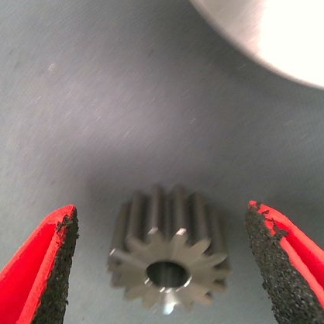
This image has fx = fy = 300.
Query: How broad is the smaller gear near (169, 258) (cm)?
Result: 3.9 cm
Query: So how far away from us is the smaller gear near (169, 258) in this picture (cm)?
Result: 9.6 cm
